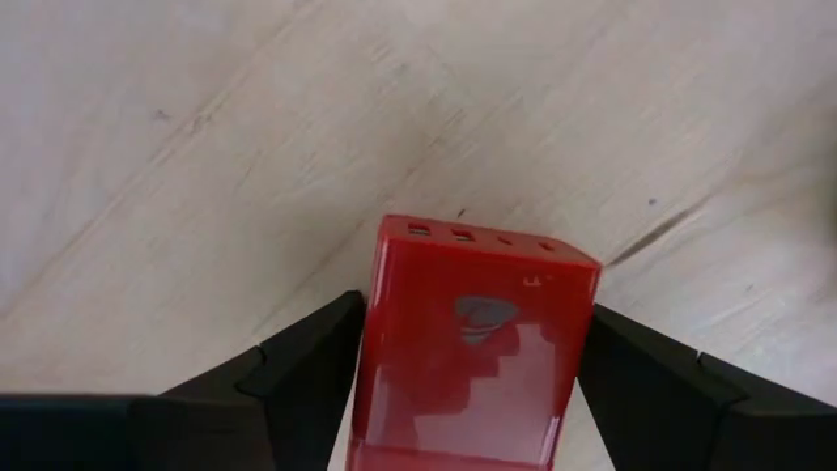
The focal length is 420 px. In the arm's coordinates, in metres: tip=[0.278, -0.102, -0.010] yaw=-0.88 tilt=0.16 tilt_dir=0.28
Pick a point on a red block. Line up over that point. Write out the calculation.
Red block: at (472, 347)
Going straight down, the gripper lands at: (461, 313)
Offset right in the picture ≈ -0.001 m
Offset up in the picture ≈ 0.002 m
Picture right, in the arm's axes = (cos(yaw), sin(yaw)) = (cos(-0.88), sin(-0.88)) = (0.637, -0.771)
Picture up, in the arm's axes = (-sin(yaw), cos(yaw)) = (0.771, 0.637)
Move = offset right × picture right + offset up × picture up = -0.001 × (0.637, -0.771) + 0.002 × (0.771, 0.637) = (0.001, 0.002) m
Target = tip + move = (0.278, -0.102) + (0.001, 0.002) = (0.279, -0.100) m
Length of the move = √(0.001² + 0.002²) = 0.002 m
Lined up before moving (within 0.02 m)? 0.002 < 0.02, so yes
